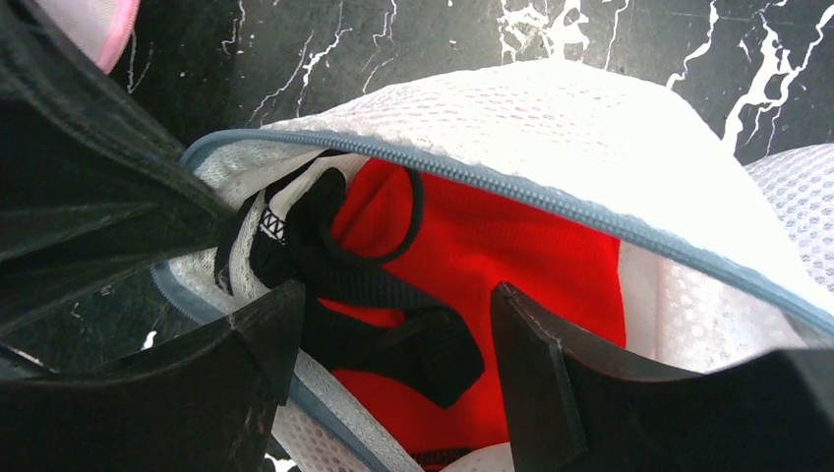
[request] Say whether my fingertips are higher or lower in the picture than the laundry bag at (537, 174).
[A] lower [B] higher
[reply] [A] lower
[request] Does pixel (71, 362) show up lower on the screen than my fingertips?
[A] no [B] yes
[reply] [B] yes
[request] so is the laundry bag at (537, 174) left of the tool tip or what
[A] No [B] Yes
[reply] [A] No
